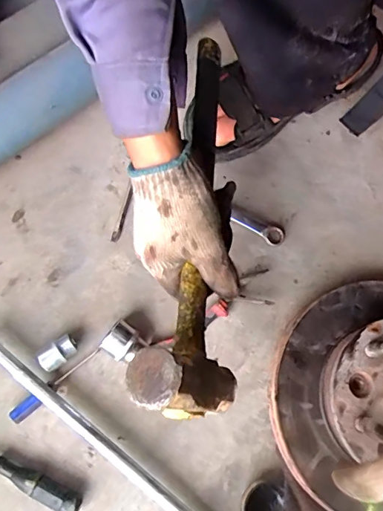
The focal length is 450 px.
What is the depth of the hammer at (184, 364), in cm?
39.6
